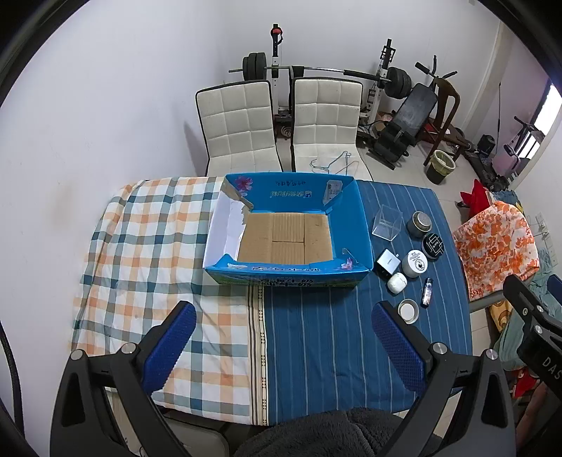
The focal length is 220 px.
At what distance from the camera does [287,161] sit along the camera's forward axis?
4.281 feet

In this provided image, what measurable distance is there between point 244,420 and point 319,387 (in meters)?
0.182

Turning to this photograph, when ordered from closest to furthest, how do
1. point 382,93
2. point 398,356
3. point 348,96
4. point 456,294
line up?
point 398,356 < point 456,294 < point 348,96 < point 382,93

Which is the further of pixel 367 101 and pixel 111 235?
pixel 367 101

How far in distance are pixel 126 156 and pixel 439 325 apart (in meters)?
1.167

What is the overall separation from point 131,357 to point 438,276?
664mm

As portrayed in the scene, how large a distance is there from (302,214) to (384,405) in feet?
1.754

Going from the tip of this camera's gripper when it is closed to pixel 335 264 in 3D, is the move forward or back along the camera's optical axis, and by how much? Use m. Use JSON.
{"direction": "forward", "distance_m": 0.342}

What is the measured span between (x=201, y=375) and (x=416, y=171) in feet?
7.205

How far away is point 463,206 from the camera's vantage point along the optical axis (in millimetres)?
1469

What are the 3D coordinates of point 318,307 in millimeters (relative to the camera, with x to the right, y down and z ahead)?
(82, 153, 466)

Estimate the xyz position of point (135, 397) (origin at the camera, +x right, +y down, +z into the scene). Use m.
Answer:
(-0.048, 0.051, 0.043)

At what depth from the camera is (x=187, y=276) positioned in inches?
19.65

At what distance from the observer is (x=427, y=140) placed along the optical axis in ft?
6.303

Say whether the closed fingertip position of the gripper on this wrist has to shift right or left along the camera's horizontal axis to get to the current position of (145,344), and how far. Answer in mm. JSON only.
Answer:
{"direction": "left", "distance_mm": 60}

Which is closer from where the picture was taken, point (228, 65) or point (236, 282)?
point (236, 282)

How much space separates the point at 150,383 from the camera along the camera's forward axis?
0.201 ft

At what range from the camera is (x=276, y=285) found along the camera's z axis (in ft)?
1.547

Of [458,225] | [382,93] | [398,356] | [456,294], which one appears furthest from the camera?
[382,93]

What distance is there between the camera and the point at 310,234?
21.72 inches

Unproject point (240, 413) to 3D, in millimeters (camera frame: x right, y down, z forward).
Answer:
(-90, 377, 347)

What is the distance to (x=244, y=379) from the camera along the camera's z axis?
388mm

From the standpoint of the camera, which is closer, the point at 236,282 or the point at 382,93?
the point at 236,282

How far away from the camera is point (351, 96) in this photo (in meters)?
0.945

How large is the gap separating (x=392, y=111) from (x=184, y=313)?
2508 millimetres

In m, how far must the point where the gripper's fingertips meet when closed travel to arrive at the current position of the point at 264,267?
0.368

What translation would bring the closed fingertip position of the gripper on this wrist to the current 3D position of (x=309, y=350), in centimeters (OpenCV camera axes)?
(5.9, 20.6, 28.9)
